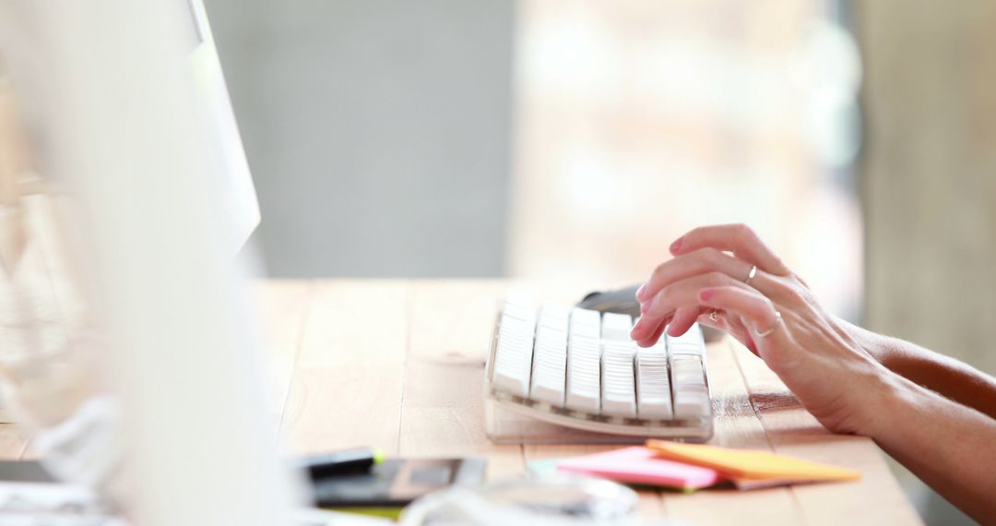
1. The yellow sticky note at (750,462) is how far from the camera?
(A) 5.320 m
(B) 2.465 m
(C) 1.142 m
(C) 1.142 m
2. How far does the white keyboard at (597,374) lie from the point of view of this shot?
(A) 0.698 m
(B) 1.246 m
(B) 1.246 m
